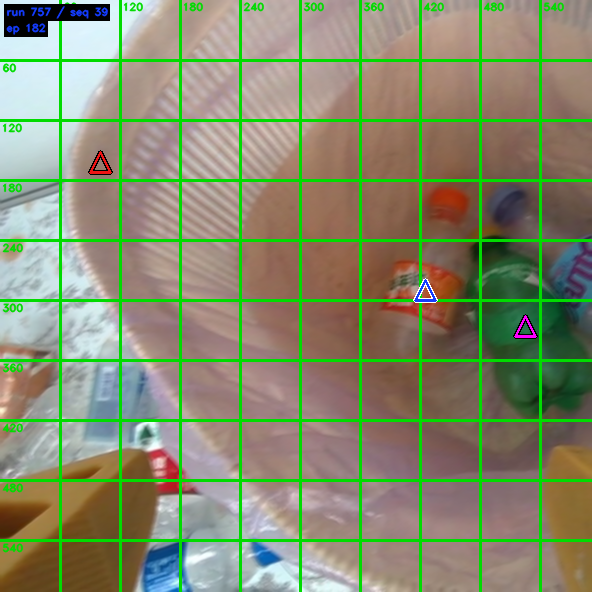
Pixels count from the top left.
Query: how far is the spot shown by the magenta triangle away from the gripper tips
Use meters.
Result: 0.265 metres
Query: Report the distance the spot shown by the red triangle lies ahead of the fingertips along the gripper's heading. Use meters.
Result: 0.124 metres
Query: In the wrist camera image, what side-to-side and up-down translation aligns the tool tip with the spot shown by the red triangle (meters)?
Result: 0.097 metres to the left and 0.035 metres up
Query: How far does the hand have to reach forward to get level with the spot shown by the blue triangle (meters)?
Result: 0.258 metres
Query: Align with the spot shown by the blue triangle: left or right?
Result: right
